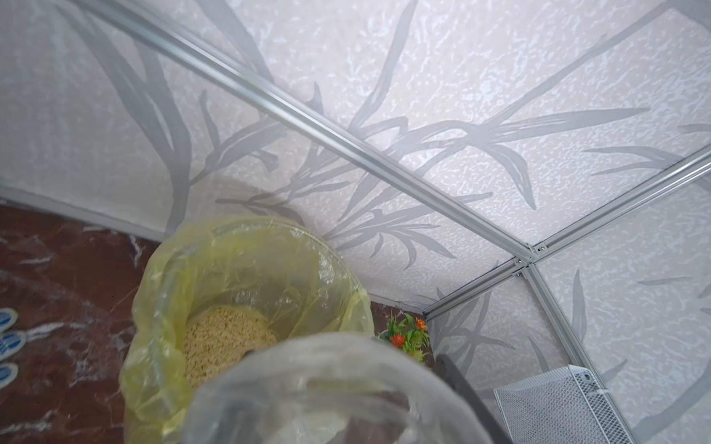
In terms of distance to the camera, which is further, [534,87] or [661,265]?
[661,265]

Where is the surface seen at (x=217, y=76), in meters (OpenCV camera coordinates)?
(-0.178, -0.176, 0.346)

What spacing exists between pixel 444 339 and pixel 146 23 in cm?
98.3

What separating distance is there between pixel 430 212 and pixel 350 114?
0.293 meters

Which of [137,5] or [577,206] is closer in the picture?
[137,5]

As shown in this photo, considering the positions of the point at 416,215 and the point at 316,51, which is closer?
the point at 316,51

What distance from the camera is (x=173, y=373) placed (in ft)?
0.760

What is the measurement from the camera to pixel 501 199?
59.9cm

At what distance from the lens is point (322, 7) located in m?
0.330

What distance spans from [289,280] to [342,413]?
1.362 ft

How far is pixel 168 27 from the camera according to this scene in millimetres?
312

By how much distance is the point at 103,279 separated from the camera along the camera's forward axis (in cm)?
47.0

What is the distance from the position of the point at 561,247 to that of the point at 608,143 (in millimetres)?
276

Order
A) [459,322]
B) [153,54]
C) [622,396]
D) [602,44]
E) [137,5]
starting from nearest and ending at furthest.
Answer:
1. [137,5]
2. [153,54]
3. [602,44]
4. [622,396]
5. [459,322]

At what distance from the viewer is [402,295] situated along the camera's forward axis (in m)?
0.887

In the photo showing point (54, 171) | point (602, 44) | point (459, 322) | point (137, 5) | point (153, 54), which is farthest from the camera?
point (459, 322)

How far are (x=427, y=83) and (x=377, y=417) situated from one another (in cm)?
42.9

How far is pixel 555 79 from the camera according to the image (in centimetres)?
41.3

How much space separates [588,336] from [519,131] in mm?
474

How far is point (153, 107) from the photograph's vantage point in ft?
1.308

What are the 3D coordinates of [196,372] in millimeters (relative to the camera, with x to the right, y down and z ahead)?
(-262, 233, 450)

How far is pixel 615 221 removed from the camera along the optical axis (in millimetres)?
623

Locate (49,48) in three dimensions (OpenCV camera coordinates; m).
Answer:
(-0.382, -0.203, 0.335)
